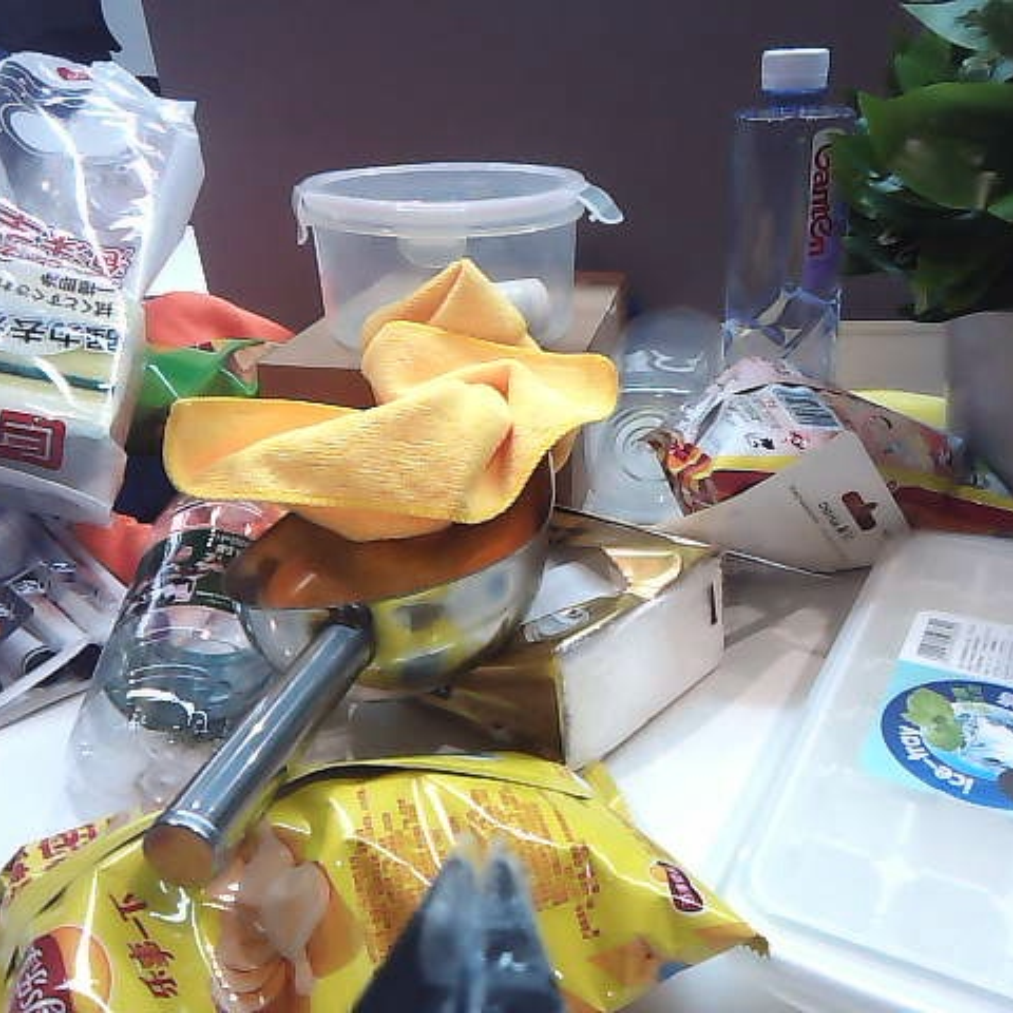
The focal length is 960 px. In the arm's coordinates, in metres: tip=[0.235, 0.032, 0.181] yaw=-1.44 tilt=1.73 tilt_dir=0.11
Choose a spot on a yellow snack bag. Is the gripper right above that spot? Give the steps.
Yellow snack bag: at (357, 889)
Spot straight below the gripper: below the picture
Offset right in the picture ≈ -0.055 m
Offset up in the picture ≈ 0.109 m
Picture right, in the arm's axes = (cos(yaw), sin(yaw)) = (cos(-1.44), sin(-1.44)) = (0.130, -0.991)
Picture up, in the arm's axes = (-sin(yaw), cos(yaw)) = (0.991, 0.130)
Move = offset right × picture right + offset up × picture up = -0.055 × (0.130, -0.991) + 0.109 × (0.991, 0.130) = (0.101, 0.069) m
Goal = tip + move = (0.235, 0.032) + (0.101, 0.069) = (0.336, 0.101) m
Length of the move = √(0.101² + 0.069²) = 0.122 m
Lined up (within 0.02 m)? 0.122 ≥ 0.02, so no
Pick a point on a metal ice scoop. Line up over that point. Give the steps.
Metal ice scoop: at (399, 602)
Spot straight below the gripper: below the picture
Offset right in the picture ≈ -0.055 m
Offset up in the picture ≈ 0.194 m
Picture right, in the arm's axes = (cos(yaw), sin(yaw)) = (cos(-1.44), sin(-1.44)) = (0.130, -0.991)
Picture up, in the arm's axes = (-sin(yaw), cos(yaw)) = (0.991, 0.130)
Move = offset right × picture right + offset up × picture up = -0.055 × (0.130, -0.991) + 0.194 × (0.991, 0.130) = (0.185, 0.080) m
Goal = tip + move = (0.235, 0.032) + (0.185, 0.080) = (0.420, 0.112) m
Length of the move = √(0.185² + 0.080²) = 0.202 m
Lined up to begin with (within 0.02 m)? 0.202 ≥ 0.02, so no
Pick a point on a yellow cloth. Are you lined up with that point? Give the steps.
Yellow cloth: at (399, 423)
Spot straight below the gripper: below the picture
Offset right in the picture ≈ -0.065 m
Offset up in the picture ≈ 0.285 m
Picture right, in the arm's axes = (cos(yaw), sin(yaw)) = (cos(-1.44), sin(-1.44)) = (0.130, -0.991)
Picture up, in the arm's axes = (-sin(yaw), cos(yaw)) = (0.991, 0.130)
Move = offset right × picture right + offset up × picture up = -0.065 × (0.130, -0.991) + 0.285 × (0.991, 0.130) = (0.274, 0.101) m
Goal = tip + move = (0.235, 0.032) + (0.274, 0.101) = (0.509, 0.133) m
Length of the move = √(0.274² + 0.101²) = 0.292 m
Lined up (within 0.02 m)? 0.292 ≥ 0.02, so no
